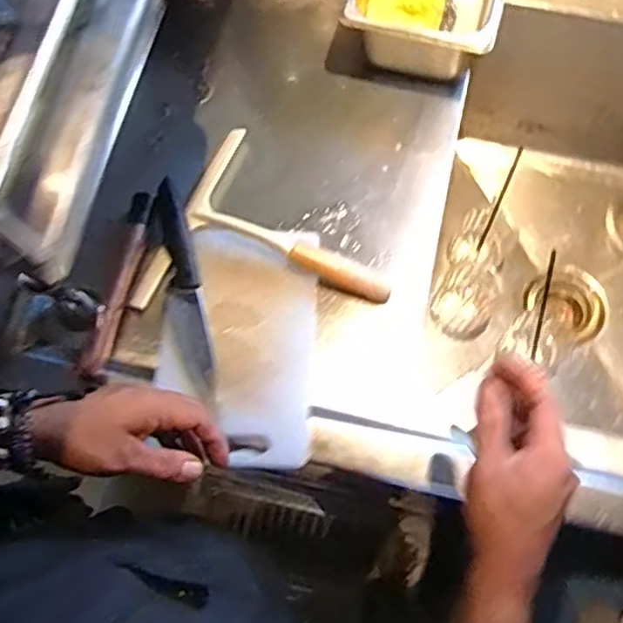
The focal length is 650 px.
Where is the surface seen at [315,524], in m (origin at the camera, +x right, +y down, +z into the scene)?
(0.009, 0.435, 1.325)

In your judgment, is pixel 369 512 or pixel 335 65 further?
pixel 369 512

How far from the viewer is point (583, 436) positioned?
0.655 metres

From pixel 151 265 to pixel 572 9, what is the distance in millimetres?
583

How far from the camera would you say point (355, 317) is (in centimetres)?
66.0

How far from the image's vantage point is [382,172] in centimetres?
70.5

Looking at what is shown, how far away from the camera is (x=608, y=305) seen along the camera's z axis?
3.057ft

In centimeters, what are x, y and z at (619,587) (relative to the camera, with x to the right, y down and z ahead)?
(32.2, 28.8, 67.2)

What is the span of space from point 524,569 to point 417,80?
543 mm

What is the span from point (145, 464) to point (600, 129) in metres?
0.834

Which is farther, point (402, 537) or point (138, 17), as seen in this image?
point (402, 537)

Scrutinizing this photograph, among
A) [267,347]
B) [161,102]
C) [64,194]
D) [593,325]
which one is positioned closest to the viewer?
[64,194]

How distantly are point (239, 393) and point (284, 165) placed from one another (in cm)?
26.8

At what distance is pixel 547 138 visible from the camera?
981 mm

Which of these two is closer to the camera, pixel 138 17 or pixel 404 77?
pixel 138 17

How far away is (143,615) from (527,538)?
9.75 inches

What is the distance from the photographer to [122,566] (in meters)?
0.437

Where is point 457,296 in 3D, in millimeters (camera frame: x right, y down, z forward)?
(210, -21, 931)

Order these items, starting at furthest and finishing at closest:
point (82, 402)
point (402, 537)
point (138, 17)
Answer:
point (402, 537), point (82, 402), point (138, 17)

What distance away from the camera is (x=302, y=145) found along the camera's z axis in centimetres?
72.9

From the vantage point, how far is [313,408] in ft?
2.002

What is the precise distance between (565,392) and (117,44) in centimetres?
80.1

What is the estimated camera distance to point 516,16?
78.1 centimetres
